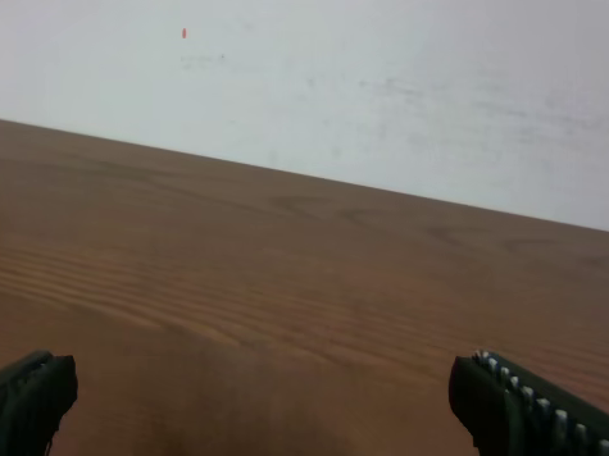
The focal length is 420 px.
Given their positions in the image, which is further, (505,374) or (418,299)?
(418,299)

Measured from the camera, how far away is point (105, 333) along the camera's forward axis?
11.80 inches

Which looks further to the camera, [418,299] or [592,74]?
[592,74]

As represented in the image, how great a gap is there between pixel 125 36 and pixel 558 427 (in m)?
0.60

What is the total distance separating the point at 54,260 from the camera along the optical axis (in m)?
0.36

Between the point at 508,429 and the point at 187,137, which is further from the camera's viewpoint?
the point at 187,137

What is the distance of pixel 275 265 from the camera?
41.4cm

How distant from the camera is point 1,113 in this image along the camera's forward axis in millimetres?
583

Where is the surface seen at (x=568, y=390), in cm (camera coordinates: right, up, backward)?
(20.8, -12.9, -34.8)

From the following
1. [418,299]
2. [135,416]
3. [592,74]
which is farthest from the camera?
[592,74]

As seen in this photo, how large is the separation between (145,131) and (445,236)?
1.431 feet

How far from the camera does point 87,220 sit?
417 millimetres

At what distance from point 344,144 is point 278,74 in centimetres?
12.9

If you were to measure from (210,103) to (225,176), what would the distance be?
0.10 meters

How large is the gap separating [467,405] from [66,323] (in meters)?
0.30

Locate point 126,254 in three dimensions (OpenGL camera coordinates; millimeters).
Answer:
(-170, -25, -382)

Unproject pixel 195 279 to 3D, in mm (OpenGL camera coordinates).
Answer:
(-100, -47, -371)

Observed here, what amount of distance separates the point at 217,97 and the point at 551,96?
42.9cm

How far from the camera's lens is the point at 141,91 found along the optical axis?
0.56 m

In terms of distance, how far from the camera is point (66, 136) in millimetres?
586

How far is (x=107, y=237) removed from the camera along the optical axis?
398 millimetres

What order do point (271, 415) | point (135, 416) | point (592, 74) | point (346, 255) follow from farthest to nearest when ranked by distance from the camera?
point (592, 74), point (346, 255), point (271, 415), point (135, 416)

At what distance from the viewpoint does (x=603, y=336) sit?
0.42 meters
